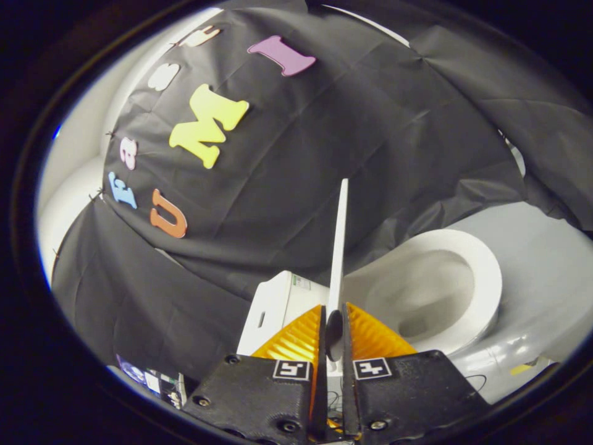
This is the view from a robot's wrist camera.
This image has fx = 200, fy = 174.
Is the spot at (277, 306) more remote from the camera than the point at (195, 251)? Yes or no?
no
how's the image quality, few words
Fairly clear, strong fisheye distortion, dark edges
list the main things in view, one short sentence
There's a gripper with yellow fingers, a long thin white stick, a toilet bowl, a white box, and colourful letters on black sheeting.
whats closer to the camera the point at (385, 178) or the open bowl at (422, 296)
the open bowl at (422, 296)
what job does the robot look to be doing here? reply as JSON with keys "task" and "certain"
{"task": "possibly cleaning a toilet with a long white-handled tool", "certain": false}
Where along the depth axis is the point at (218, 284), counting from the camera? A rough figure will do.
52 inches
